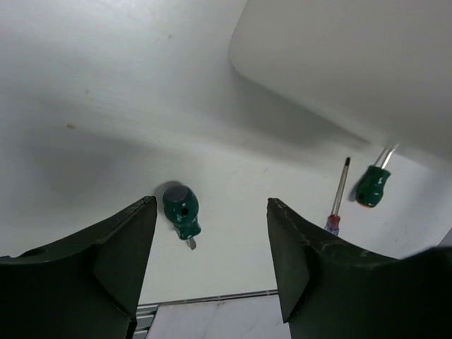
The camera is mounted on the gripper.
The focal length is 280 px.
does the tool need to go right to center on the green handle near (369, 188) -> yes
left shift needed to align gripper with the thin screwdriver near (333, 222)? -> no
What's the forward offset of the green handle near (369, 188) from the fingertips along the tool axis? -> 0.151 meters
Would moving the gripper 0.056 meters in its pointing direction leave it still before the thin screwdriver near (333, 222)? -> yes
